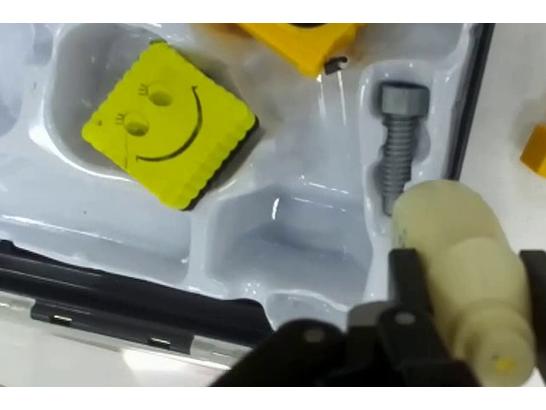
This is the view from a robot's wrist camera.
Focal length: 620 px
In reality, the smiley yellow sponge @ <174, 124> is 52 millimetres wide.
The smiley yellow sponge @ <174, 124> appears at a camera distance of 242 millimetres.
